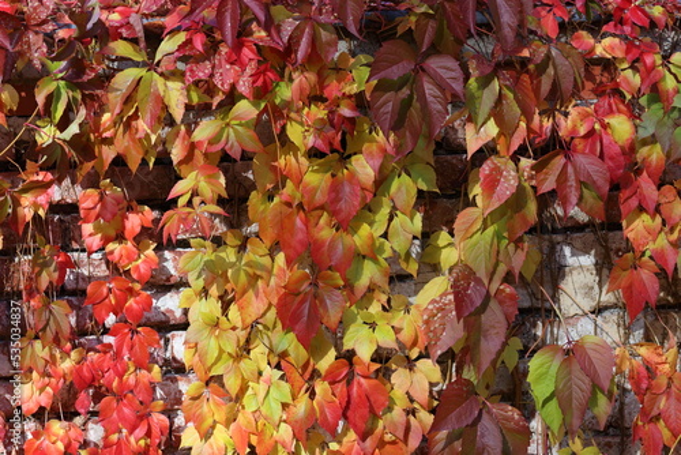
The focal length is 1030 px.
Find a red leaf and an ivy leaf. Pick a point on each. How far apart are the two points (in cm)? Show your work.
Red leaf: pixel (572, 393), depth ≈ 116.4 cm
Ivy leaf: pixel (546, 384), depth ≈ 118.1 cm
Difference in the image plane ≈ 2.7 cm
Depth difference = 118.1 - 116.4 = 1.7 cm
Total distance = √(difference in the image plane² + depth difference²) = √(2.7² + 1.7²) = 3.2 cm
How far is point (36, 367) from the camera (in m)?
1.274
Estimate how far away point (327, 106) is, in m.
1.187
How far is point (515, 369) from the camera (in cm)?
127.8
